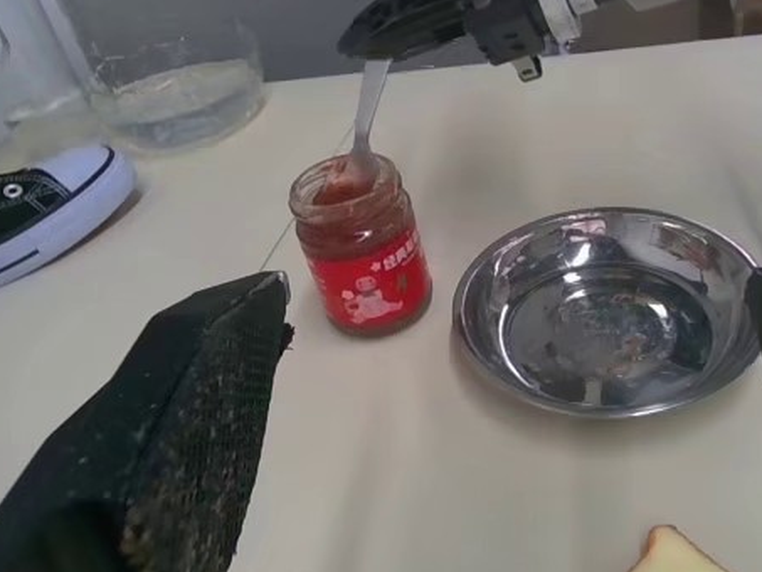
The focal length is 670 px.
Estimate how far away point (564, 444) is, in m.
0.265
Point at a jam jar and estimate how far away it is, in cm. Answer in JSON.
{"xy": [357, 233], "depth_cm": 30.1}
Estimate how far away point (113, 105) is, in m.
0.562
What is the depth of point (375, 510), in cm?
25.5
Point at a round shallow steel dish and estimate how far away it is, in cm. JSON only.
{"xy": [608, 313], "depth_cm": 31.7}
